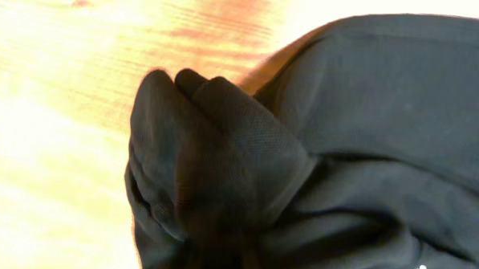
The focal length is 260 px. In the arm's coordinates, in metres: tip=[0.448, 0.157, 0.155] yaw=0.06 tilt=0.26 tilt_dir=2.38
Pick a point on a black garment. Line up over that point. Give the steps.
Black garment: at (303, 185)
Where the gripper would land: (252, 138)
Offset right in the picture ≈ 0.046 m
Offset up in the picture ≈ -0.031 m
Picture right, in the arm's axes = (cos(yaw), sin(yaw)) = (cos(0.06), sin(0.06)) = (0.998, 0.060)
Picture up, in the arm's axes = (-sin(yaw), cos(yaw)) = (-0.060, 0.998)
Move = offset right · picture right + offset up · picture up = 0.046 · (0.998, 0.060) + (-0.031) · (-0.060, 0.998) = (0.048, -0.028) m
Target = tip + move = (0.448, 0.157) + (0.048, -0.028) = (0.496, 0.129) m
Length of the move = √(0.048² + (-0.028)²) = 0.056 m
Lined up before the move (within 0.02 m)? 0.056 ≥ 0.02, so no
